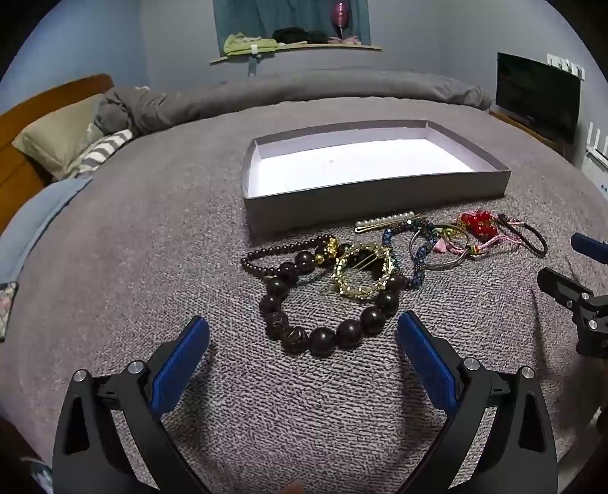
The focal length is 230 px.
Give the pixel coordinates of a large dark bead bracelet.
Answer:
(327, 319)

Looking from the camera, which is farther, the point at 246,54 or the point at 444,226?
the point at 246,54

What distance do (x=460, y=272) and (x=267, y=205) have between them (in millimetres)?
149

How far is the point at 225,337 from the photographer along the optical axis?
0.127 metres

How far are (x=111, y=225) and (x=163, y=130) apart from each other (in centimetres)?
70.0

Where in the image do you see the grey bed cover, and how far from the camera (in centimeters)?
(152, 266), 18.0 centimeters

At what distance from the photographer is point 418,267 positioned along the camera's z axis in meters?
0.146

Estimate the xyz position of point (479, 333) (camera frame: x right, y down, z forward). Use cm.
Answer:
(10.5, 4.9, 10.4)

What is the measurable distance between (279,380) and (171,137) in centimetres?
74.1

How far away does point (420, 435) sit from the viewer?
75 mm

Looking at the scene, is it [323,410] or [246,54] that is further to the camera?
[246,54]

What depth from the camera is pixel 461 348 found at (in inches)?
3.99

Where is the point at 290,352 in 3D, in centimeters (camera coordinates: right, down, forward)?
(-0.7, 5.4, 11.7)

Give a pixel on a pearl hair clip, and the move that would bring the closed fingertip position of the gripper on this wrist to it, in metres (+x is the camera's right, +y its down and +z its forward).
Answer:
(384, 221), offset (0.067, -0.059, 0.055)

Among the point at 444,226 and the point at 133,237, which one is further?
the point at 133,237

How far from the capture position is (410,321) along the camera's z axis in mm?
101

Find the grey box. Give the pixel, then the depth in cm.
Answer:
[376,200], 18.0 cm

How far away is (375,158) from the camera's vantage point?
281 millimetres

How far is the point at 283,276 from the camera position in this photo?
0.151 metres

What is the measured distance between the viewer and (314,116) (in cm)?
49.5

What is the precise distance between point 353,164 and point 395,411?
262 mm
